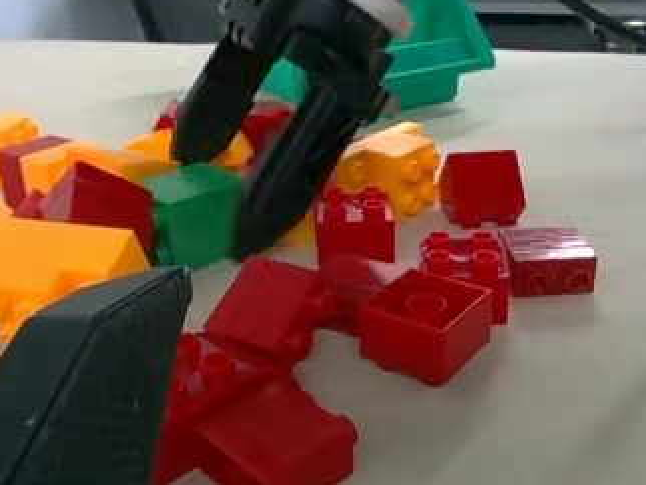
In this image, the depth of the green block at pixel (195, 211) is roughly 29.8 cm.
The camera is separated from pixel (291, 143) by 29.3 cm.
The camera depth at pixel (131, 355) is 8.4 cm.
Pixel (586, 355) and the green block at pixel (195, 211) are 14.8 cm apart.
The distance from the camera to pixel (586, 355) is 25.0 cm.
